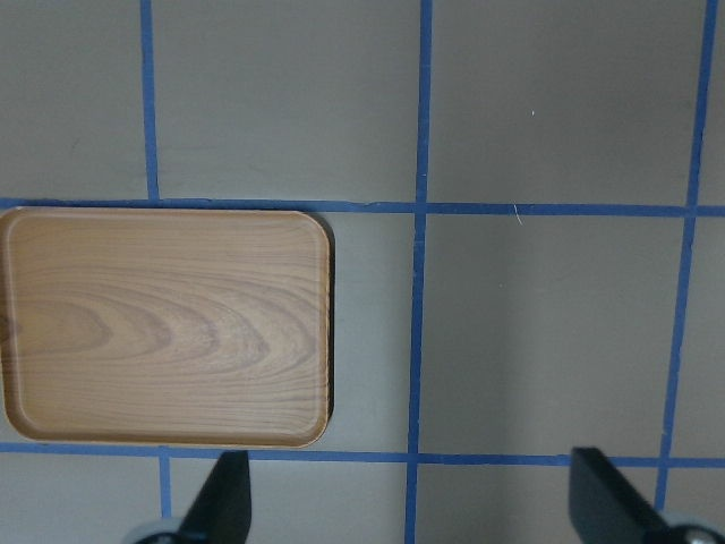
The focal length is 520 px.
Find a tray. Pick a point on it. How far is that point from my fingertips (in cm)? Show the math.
Where the fingertips would meet: at (406, 462), depth ≈ 16.0 cm
Tray: at (156, 325), depth ≈ 48.9 cm
Ahead = object depth − fingertip depth = 48.9 − 16.0 = 32.9 cm
Right of the fingertips ≈ -20.8 cm
Down from the fingertips ≈ -0.7 cm
Total distance = √(ahead² + right² + down²) = √(32.9² + (-20.8)² + (-0.7)²) = 38.9 cm
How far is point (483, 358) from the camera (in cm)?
49.1
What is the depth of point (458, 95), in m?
0.458
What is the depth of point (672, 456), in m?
0.501
